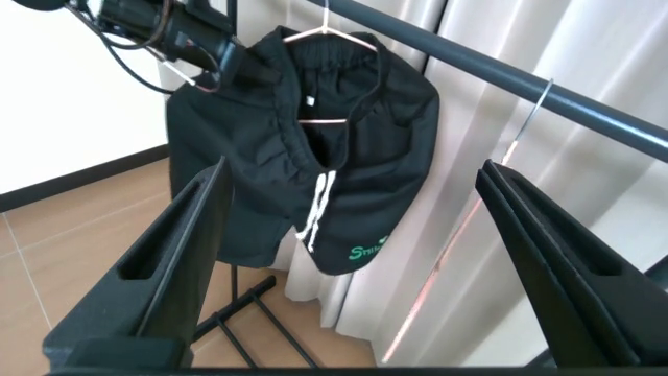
Seen from the camera, of the surface at [98, 51] and the surface at [21, 358] the further one is the surface at [98, 51].
Seen from the camera, of the surface at [498, 268] and the surface at [51, 100] the further one is the surface at [51, 100].
Seen from the camera, of the surface at [71, 200] and the surface at [234, 352] the further one is the surface at [71, 200].
